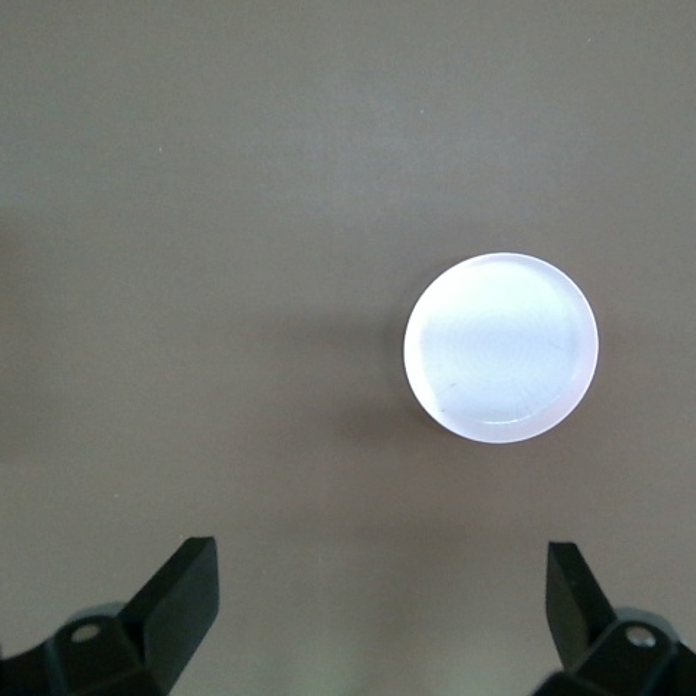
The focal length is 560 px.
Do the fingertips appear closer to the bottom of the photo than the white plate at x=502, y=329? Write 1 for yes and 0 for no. 1.
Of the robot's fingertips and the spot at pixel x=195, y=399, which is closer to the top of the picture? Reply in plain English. The spot at pixel x=195, y=399 is closer to the top edge than the robot's fingertips.
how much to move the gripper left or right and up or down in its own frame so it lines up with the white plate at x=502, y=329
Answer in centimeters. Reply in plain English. The in-plane displacement from the gripper axis to the white plate at x=502, y=329 amounts to 9.0 centimeters to the right and 3.5 centimeters up.
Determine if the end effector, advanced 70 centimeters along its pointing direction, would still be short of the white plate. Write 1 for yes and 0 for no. 0
